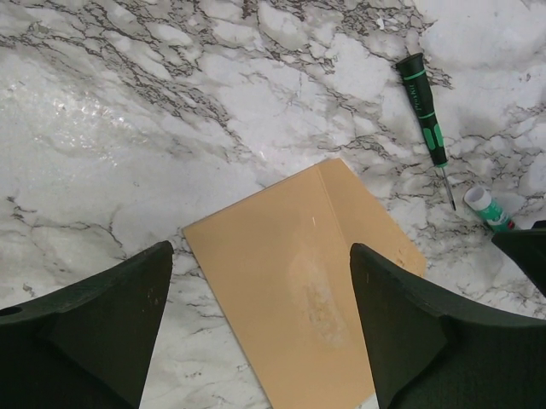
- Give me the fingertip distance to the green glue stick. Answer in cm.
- Roughly 25.9 cm.
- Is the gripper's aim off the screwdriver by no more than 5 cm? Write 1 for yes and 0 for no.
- 0
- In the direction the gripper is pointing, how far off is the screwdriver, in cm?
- Roughly 16.7 cm.
